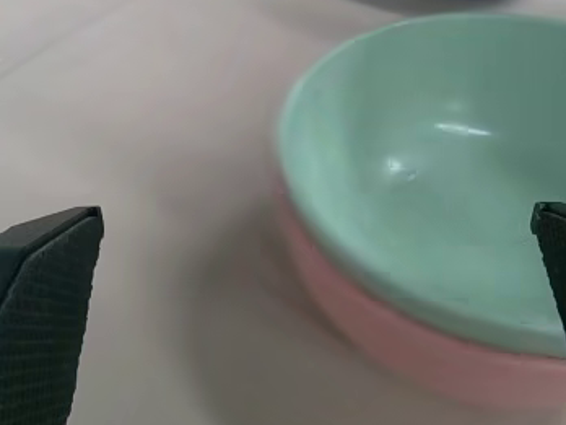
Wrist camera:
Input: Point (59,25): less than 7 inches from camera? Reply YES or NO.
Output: NO
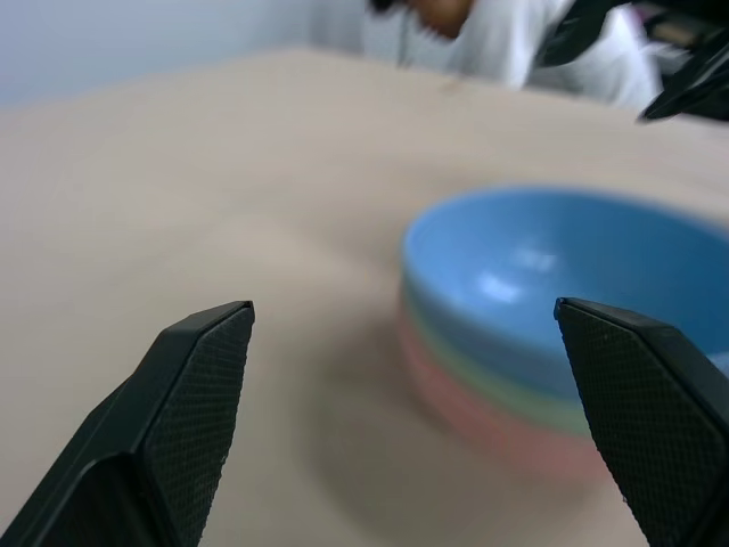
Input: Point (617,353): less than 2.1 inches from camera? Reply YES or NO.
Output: NO
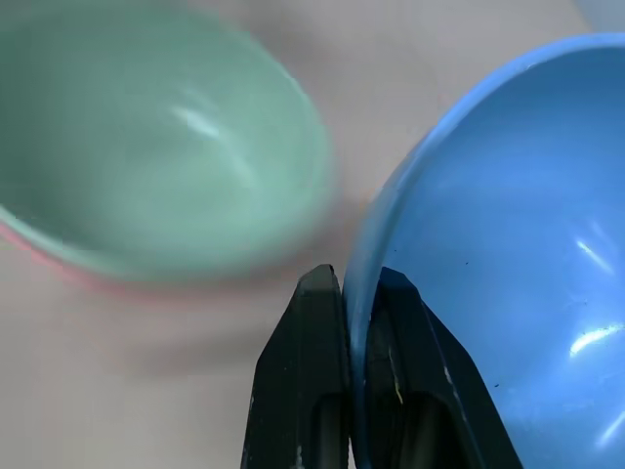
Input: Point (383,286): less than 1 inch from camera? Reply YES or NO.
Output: NO
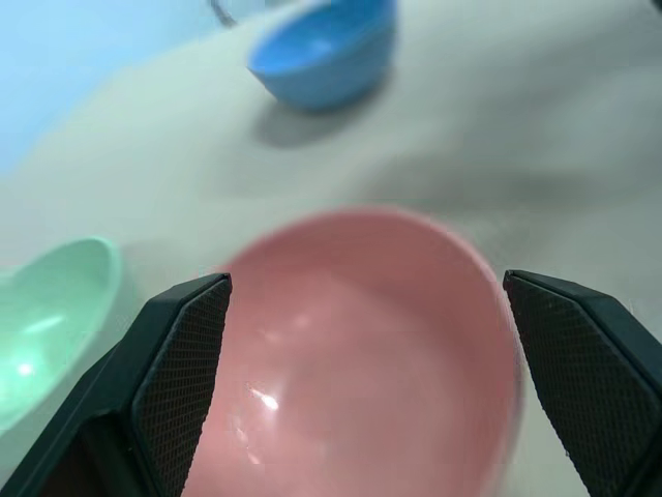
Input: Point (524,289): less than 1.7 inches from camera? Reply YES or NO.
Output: NO
